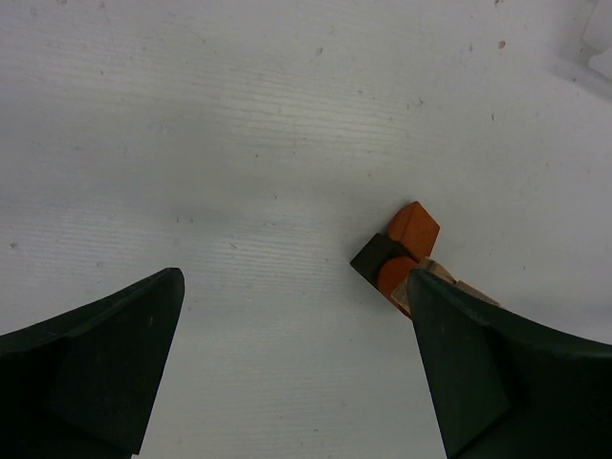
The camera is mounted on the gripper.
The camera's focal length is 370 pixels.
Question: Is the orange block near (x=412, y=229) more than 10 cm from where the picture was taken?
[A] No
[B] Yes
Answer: B

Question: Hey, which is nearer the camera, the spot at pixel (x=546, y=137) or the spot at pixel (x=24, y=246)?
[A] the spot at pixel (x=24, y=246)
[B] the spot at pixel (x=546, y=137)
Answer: A

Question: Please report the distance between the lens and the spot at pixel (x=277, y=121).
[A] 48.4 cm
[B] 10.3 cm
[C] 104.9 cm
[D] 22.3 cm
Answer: D

